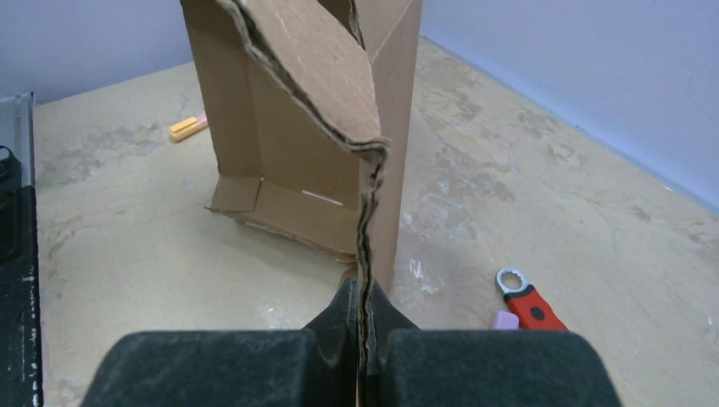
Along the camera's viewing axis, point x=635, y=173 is 485 millimeters out.
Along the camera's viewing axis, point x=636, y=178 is 481 millimeters out.
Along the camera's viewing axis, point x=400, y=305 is 371 millimeters out.
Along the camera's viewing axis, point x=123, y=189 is 489 millimeters out.
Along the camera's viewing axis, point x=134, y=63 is 682 millimeters out.
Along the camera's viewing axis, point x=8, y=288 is 390 millimeters out.
